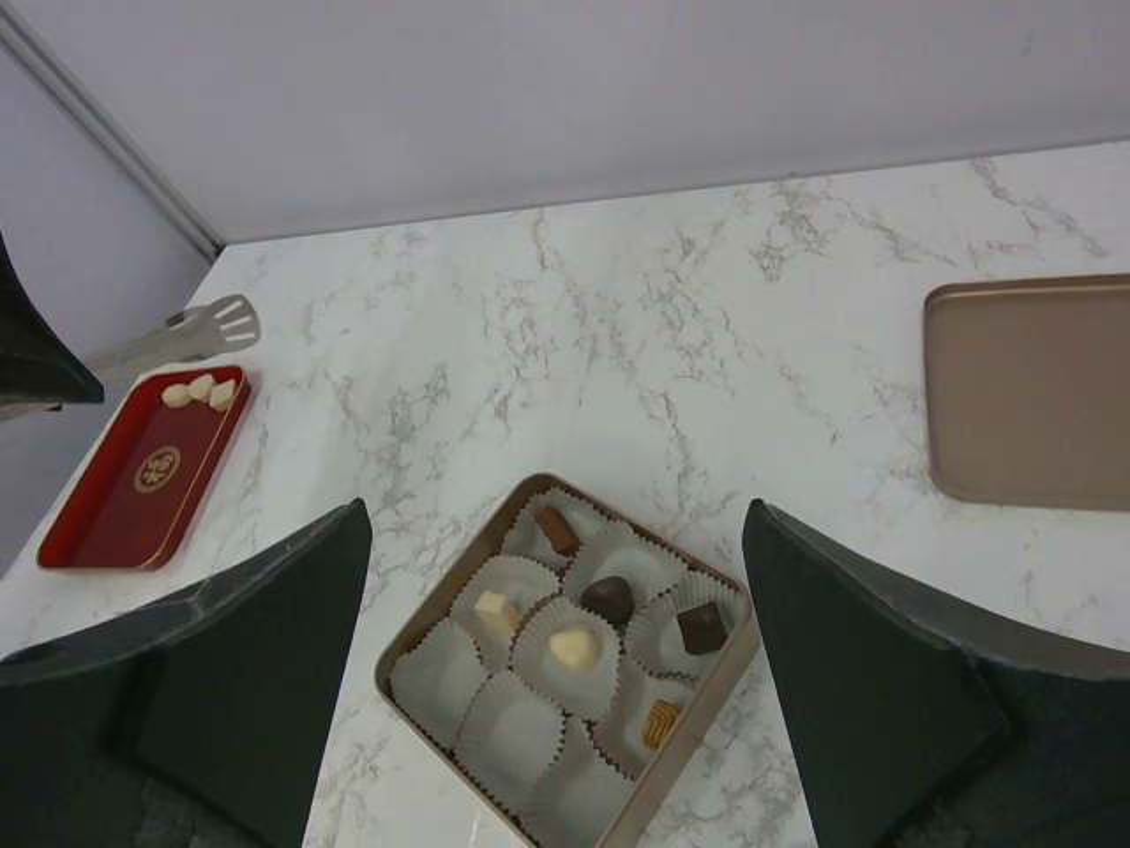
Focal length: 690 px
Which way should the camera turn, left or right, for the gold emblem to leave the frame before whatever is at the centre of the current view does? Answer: Right.
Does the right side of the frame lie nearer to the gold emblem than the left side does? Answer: No.
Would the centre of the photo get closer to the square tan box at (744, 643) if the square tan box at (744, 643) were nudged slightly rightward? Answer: No.
